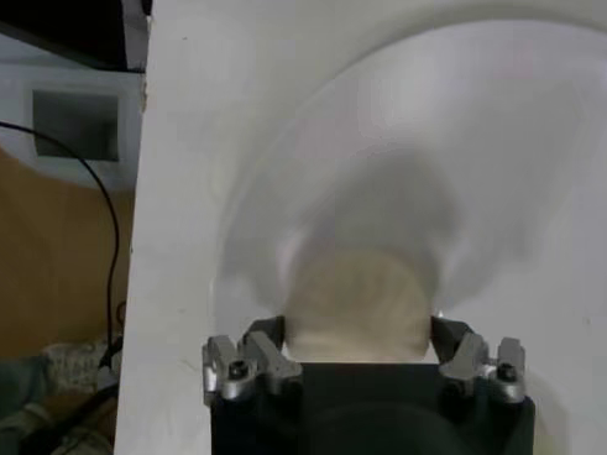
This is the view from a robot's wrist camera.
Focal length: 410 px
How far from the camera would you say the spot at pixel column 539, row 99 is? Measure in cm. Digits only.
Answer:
20.4
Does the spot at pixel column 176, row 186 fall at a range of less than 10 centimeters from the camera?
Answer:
No.
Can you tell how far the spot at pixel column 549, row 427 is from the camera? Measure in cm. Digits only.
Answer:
22.0
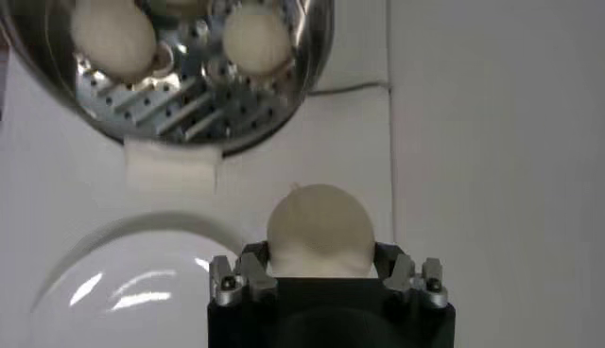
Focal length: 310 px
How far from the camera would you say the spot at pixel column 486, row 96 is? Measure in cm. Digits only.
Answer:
38.0
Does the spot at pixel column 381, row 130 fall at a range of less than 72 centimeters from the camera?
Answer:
Yes.
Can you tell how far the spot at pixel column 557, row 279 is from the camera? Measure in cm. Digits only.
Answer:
29.1
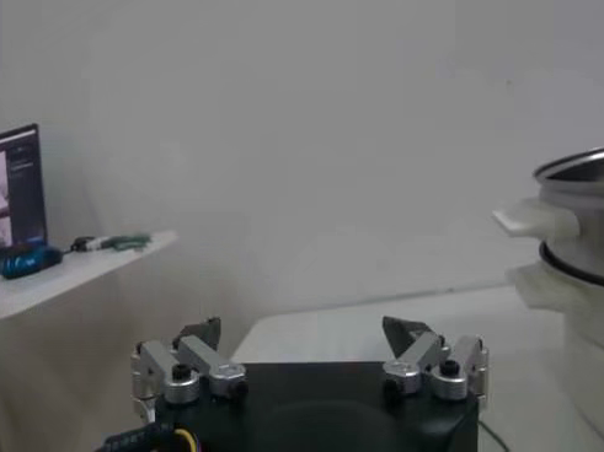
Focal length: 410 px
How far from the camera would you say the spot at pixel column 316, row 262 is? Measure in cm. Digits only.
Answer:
74.9
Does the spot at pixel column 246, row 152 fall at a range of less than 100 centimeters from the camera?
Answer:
Yes.
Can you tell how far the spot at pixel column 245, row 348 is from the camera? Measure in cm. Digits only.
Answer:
65.6
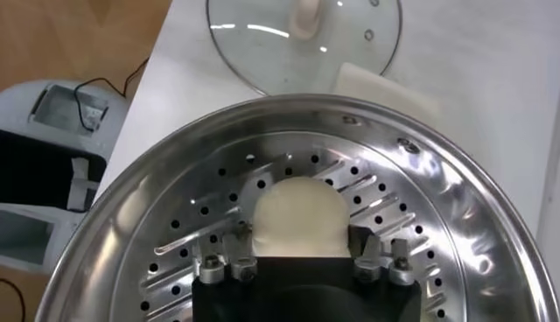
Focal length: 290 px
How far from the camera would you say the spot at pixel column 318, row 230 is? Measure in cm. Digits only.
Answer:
22.2
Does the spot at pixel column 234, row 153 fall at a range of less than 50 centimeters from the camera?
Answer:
Yes.
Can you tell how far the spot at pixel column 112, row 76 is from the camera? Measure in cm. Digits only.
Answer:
110.0
